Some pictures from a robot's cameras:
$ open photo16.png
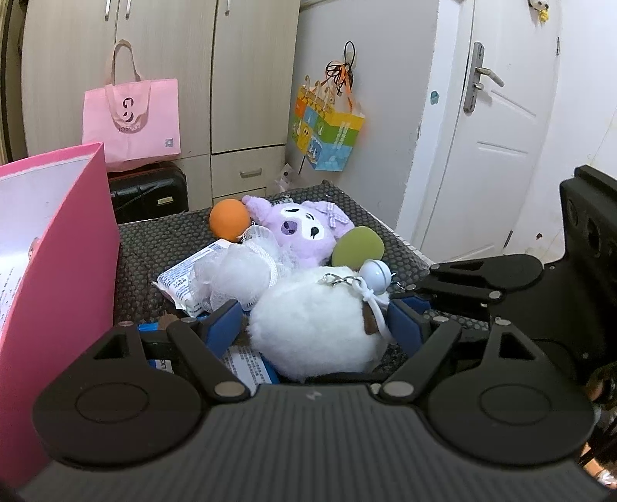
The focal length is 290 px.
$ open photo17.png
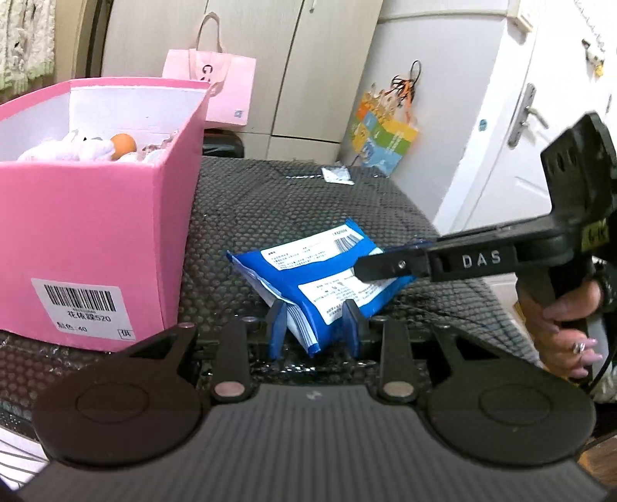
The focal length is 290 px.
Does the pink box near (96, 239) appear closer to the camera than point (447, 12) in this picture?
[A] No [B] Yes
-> [B]
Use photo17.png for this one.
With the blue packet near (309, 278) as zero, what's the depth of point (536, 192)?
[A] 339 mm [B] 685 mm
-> [B]
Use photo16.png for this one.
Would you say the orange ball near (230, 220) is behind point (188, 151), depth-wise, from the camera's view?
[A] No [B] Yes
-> [A]
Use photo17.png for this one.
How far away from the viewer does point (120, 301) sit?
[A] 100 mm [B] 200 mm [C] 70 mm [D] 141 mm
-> [A]
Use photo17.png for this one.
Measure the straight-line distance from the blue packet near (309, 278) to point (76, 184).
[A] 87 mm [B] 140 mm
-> [B]
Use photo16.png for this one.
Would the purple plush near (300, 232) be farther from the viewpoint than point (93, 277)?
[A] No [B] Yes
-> [B]
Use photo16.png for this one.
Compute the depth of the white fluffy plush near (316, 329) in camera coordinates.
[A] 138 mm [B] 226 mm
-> [A]
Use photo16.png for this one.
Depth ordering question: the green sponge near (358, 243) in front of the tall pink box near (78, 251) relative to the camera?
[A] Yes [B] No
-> [B]
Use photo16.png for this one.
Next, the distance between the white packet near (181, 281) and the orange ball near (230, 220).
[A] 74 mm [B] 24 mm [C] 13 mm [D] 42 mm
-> [A]
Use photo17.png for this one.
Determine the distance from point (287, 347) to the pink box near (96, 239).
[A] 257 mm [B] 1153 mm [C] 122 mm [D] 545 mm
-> [C]
